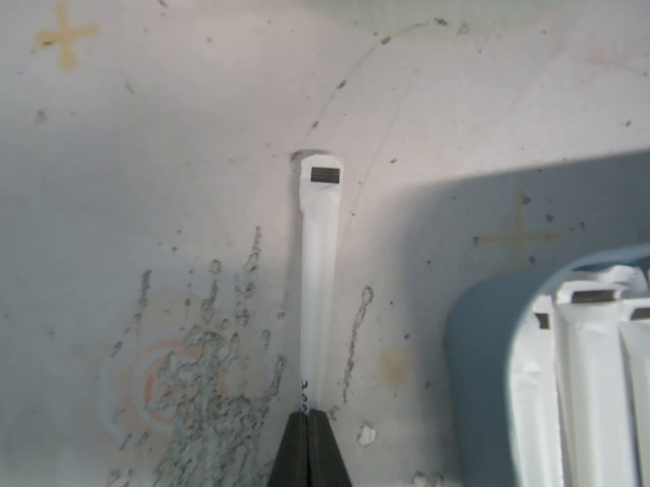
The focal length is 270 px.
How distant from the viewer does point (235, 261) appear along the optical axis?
0.099 meters

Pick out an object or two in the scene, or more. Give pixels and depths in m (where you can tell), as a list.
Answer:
- storage box (474, 358)
- table (94, 169): 0.099 m

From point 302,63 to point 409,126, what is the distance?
0.046 metres

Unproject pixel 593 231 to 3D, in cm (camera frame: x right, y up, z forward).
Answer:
(9.8, 0.4, 10.8)

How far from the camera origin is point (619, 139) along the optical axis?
0.111 metres

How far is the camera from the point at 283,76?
0.343 ft

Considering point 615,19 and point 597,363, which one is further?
point 615,19

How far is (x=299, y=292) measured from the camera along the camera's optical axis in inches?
3.92

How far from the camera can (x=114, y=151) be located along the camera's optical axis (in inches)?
3.92

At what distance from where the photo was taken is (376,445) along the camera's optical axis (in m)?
0.098

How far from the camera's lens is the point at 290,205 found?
10.2cm

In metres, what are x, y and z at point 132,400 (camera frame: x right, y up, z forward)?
(-0.073, -0.055, 0.094)

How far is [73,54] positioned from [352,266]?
0.129 meters

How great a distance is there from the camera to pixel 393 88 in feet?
0.350

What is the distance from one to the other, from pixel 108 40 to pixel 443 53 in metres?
0.125

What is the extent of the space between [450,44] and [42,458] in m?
0.211
